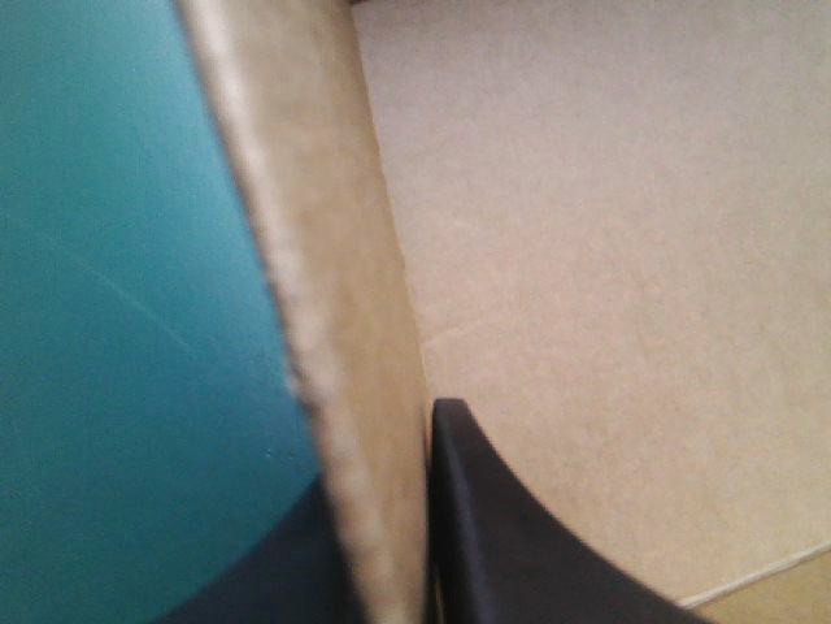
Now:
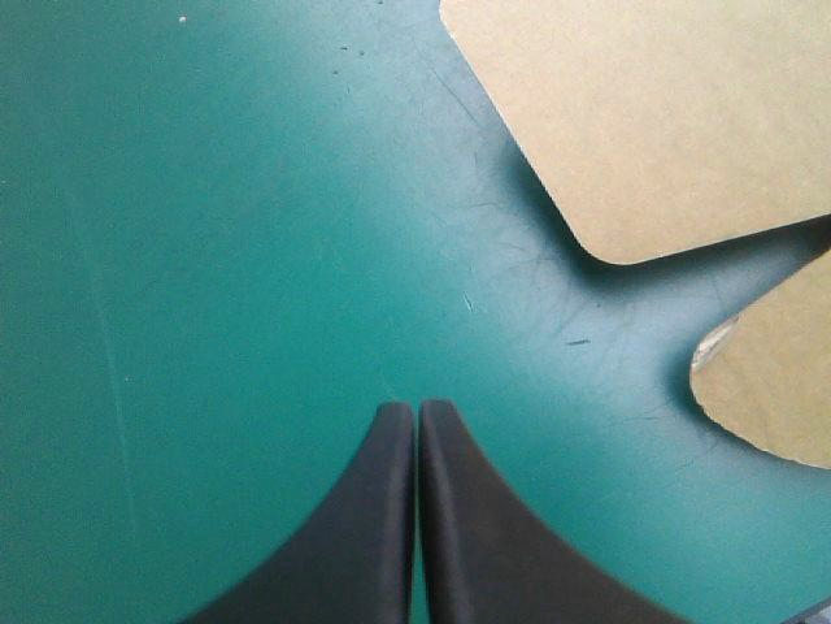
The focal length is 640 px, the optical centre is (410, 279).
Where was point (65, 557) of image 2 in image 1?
out of view
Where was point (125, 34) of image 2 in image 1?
out of view
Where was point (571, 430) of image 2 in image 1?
out of view
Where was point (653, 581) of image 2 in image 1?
out of view
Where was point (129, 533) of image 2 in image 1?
out of view
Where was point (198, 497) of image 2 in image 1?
out of view
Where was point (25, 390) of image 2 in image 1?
out of view
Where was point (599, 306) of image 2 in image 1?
out of view
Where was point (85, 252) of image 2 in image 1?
out of view
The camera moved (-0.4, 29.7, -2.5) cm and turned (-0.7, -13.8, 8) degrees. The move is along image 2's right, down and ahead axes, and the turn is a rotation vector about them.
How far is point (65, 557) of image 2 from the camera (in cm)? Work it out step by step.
Match in image 1: out of view, so can't triangulate
Estimated depth ≈ 31.5 cm
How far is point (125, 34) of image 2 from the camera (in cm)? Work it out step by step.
Match in image 1: out of view, so can't triangulate
Estimated depth ≈ 35.3 cm
